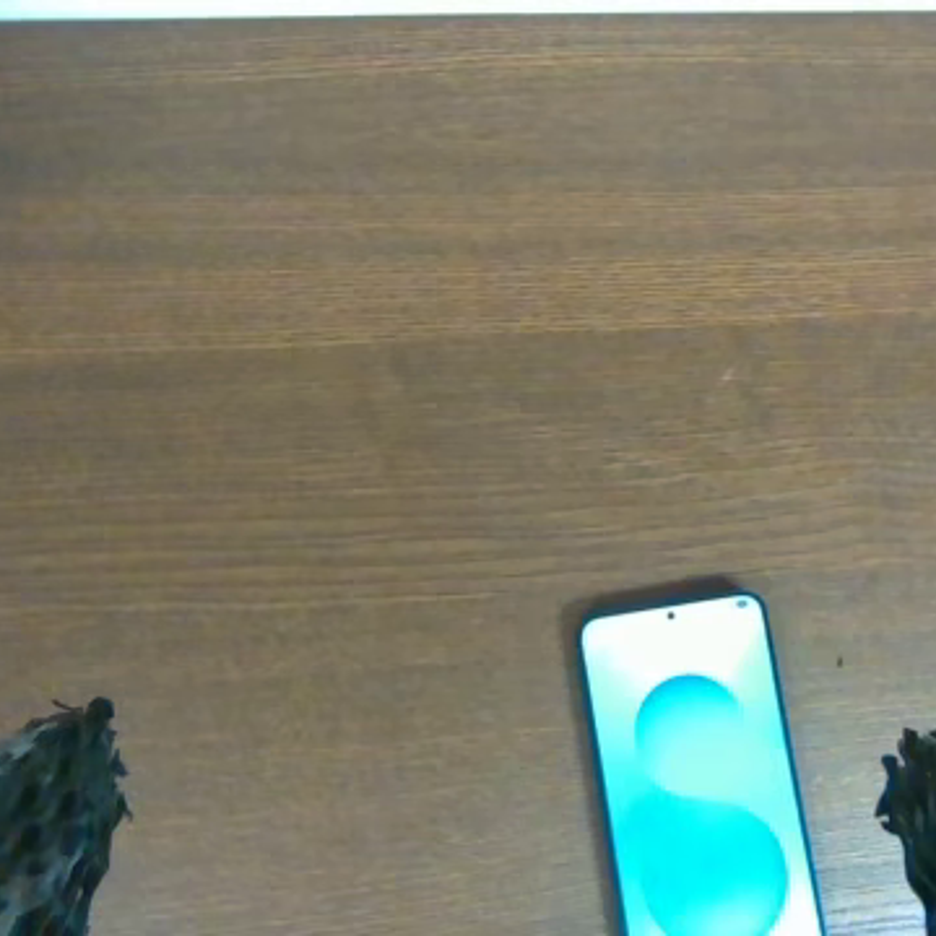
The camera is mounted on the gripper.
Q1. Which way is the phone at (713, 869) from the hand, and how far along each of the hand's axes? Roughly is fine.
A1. Right 7 cm, down 20 cm and forward 15 cm.

